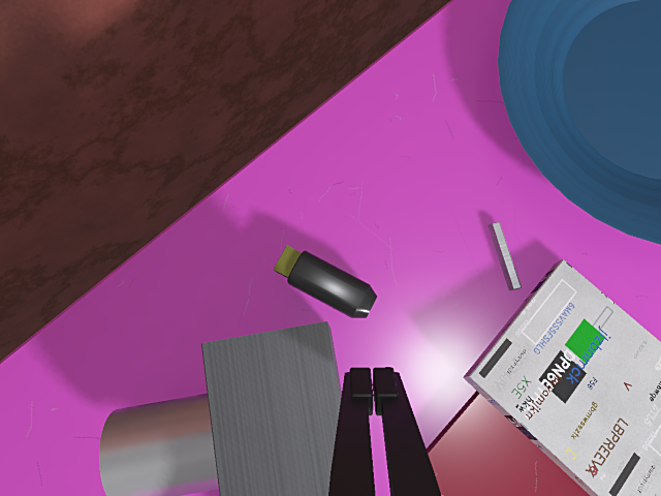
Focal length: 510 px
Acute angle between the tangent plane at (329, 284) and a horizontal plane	0°
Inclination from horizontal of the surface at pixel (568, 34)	23°
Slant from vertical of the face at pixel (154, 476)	67°
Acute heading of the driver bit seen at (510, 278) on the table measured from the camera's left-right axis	75°
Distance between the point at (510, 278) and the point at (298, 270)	4.1 inches
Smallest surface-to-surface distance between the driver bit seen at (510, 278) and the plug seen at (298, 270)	2.6 inches
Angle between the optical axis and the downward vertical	11°
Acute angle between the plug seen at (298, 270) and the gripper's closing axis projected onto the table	29°
